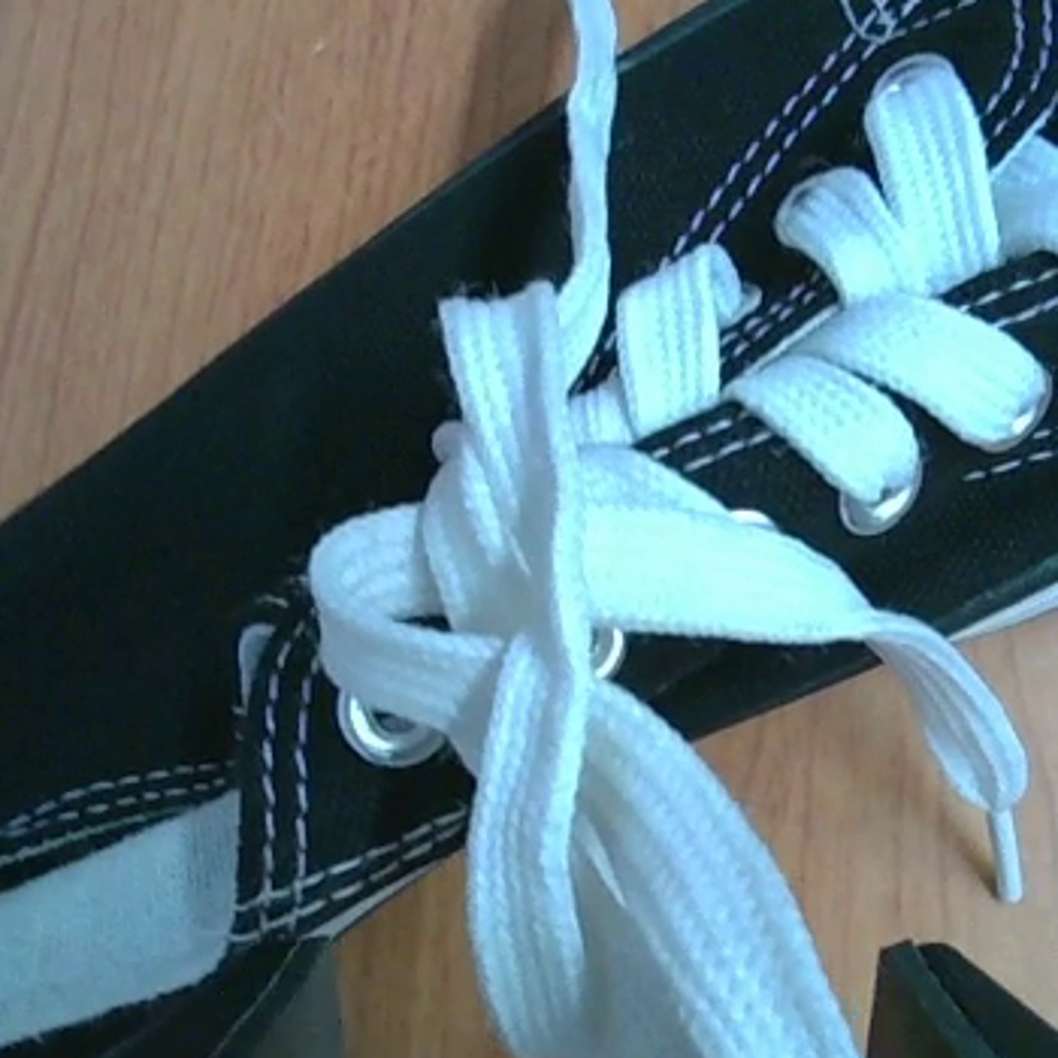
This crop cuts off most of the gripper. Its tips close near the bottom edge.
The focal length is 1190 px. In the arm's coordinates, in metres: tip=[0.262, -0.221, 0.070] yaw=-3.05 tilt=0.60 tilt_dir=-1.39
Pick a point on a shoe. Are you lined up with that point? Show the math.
Shoe: at (983, 258)
Spot straight below the gripper: (608, 1016)
Error right in the picture ≈ 0.038 m
Error up in the picture ≈ 0.070 m
Picture right, in the arm's axes = (cos(yaw), sin(yaw)) = (cos(-3.05), sin(-3.05)) = (-0.996, -0.091)
Picture up, in the arm's axes = (-sin(yaw), cos(yaw)) = (0.091, -0.996)
Move = error right * picture right + error up * picture up = 0.038 * (-0.996, -0.091) + 0.070 * (0.091, -0.996) = (-0.031, -0.073) m
Target = tip + move = (0.262, -0.221) + (-0.031, -0.073) = (0.231, -0.294) m
Distance to move = sqrt((-0.031)^2 + (-0.073)^2) = 0.079 m
Lined up (within 0.02 m)? 0.079 >= 0.02, so no
